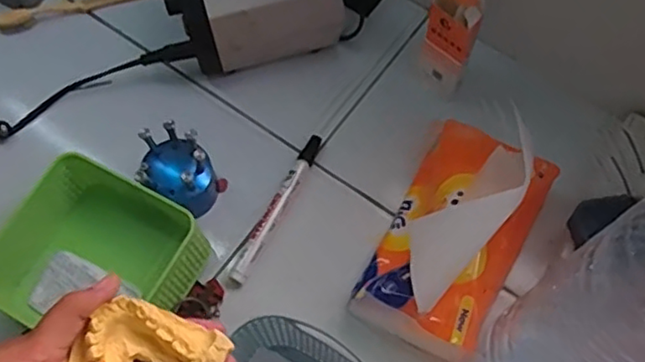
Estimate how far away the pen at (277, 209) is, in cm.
53.3
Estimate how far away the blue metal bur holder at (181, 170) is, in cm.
52.3
